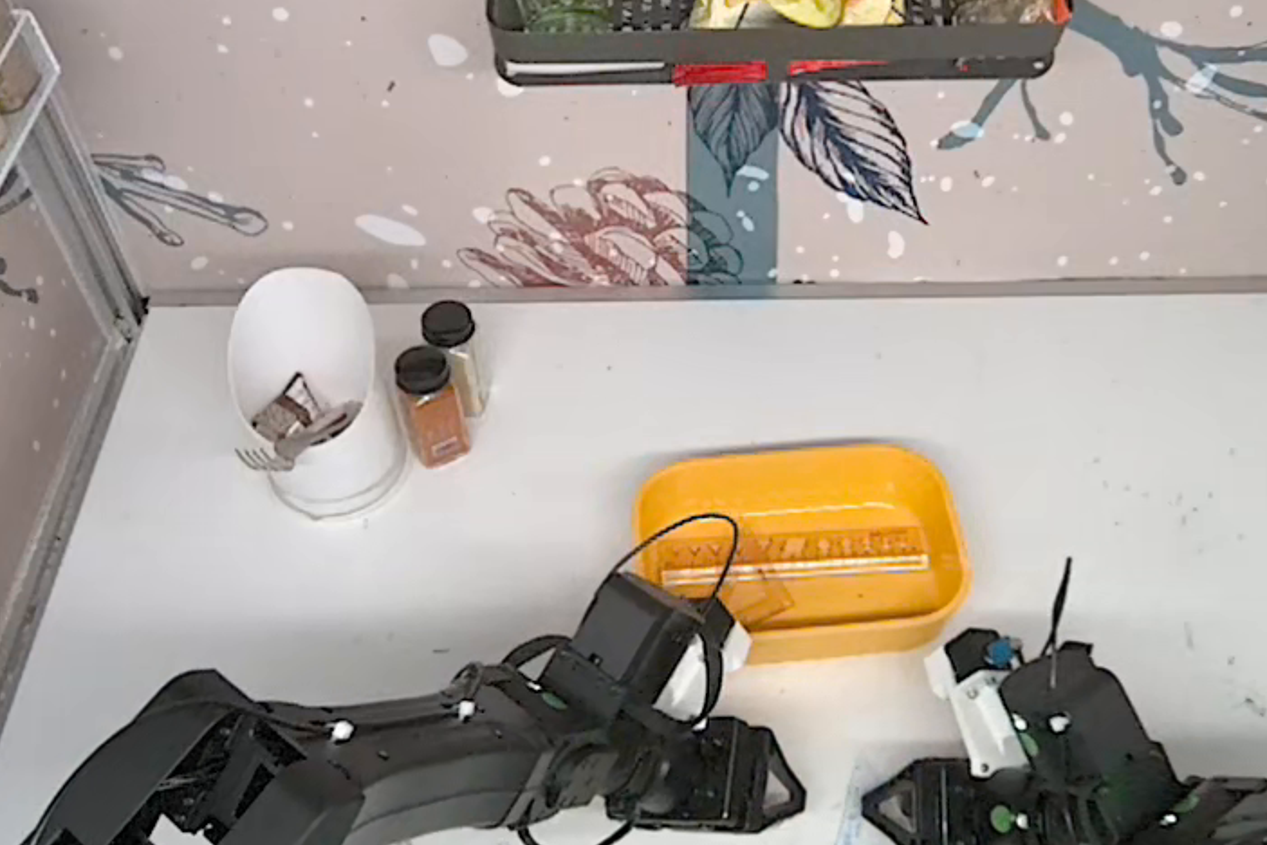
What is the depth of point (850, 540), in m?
1.05
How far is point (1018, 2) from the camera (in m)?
0.89
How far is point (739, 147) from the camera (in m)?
1.18
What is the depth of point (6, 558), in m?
1.12
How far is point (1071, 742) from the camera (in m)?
0.72
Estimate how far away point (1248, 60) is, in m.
1.12
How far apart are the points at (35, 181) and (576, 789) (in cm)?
77.4
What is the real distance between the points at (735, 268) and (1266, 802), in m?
0.73
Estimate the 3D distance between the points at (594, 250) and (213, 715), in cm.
79.2
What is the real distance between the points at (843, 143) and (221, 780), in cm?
83.3
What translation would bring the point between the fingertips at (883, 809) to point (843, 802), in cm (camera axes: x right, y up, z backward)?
-2.5, -0.1, -2.0
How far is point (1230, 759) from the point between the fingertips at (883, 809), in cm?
27.2
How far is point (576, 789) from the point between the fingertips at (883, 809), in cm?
28.4
